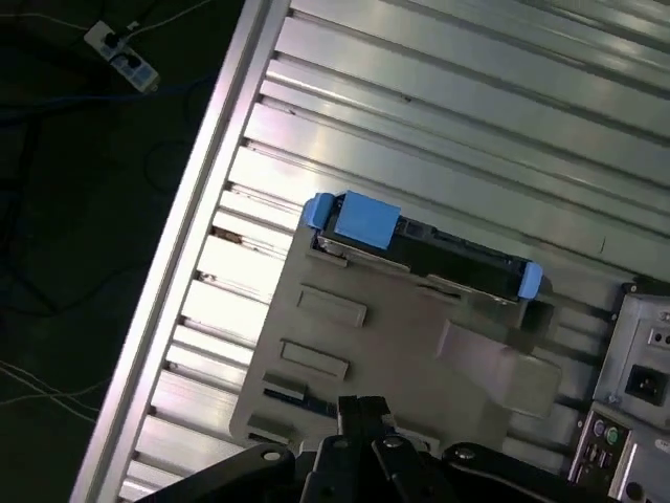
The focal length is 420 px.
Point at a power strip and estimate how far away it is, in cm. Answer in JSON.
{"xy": [142, 78], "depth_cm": 116.8}
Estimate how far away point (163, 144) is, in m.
1.180
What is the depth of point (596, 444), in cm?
32.0
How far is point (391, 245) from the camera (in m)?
0.195
